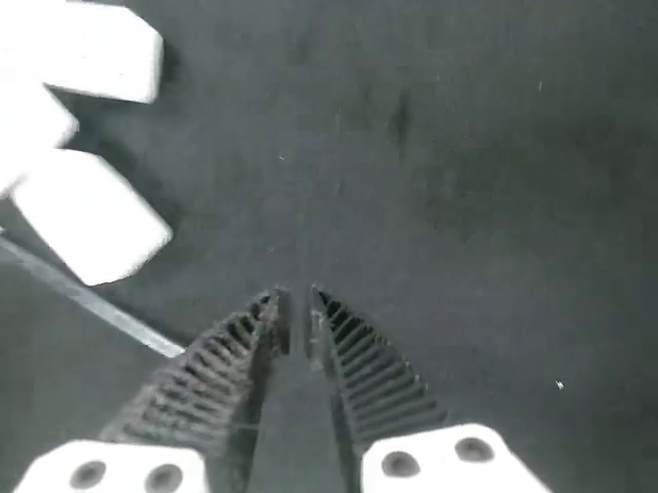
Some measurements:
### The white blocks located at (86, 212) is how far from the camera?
18.5 centimeters.

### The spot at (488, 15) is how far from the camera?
18.8 centimeters.

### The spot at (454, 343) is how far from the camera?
20.4 centimeters.

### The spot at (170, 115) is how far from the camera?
19.4 centimeters.

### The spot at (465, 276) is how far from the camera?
20.1 centimeters.

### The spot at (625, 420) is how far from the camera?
20.8 centimeters.

